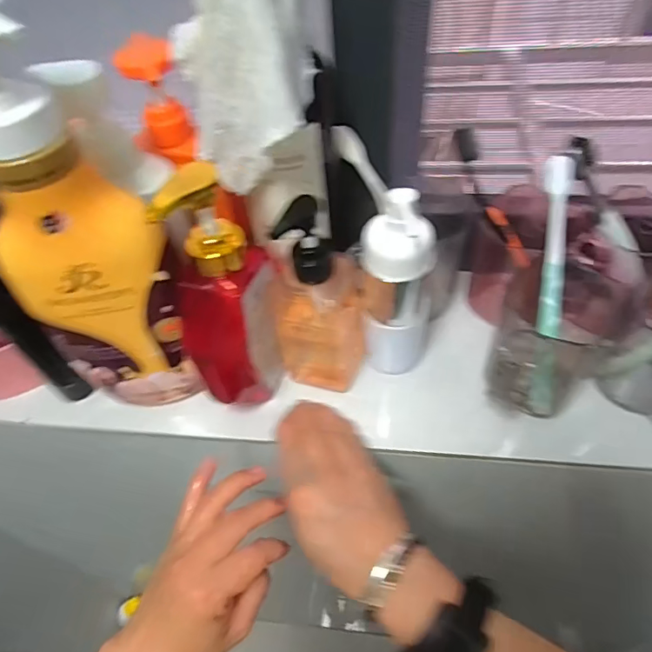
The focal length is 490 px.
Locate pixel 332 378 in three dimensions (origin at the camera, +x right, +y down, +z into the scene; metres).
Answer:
(0.006, 0.046, 0.432)

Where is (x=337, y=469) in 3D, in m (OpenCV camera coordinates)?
(0.008, 0.098, 0.337)

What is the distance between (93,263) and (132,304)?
0.04 m

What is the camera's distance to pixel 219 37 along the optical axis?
275 millimetres

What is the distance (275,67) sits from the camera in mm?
269

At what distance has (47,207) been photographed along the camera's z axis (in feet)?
0.89

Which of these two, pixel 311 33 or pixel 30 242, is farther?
pixel 311 33

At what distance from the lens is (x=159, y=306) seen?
0.34 m

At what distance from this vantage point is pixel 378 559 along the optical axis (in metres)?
0.31

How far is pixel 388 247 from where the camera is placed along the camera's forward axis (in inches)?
12.81

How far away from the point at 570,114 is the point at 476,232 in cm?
48.3

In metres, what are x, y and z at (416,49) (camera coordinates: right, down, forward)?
(0.072, -0.219, 0.392)

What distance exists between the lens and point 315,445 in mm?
353

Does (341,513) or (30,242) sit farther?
(341,513)

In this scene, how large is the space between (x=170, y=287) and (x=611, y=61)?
0.87 meters

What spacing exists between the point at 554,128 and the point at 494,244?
45.0 cm

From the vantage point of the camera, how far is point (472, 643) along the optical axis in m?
0.28

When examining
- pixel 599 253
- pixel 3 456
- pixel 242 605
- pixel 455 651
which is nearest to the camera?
pixel 455 651

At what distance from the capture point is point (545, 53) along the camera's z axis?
0.82 m

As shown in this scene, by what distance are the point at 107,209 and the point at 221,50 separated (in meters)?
0.11

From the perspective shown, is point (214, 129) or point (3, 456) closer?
point (214, 129)

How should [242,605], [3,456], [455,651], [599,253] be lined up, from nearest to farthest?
[455,651] < [242,605] < [599,253] < [3,456]

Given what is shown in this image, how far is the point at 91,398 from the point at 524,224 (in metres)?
0.40
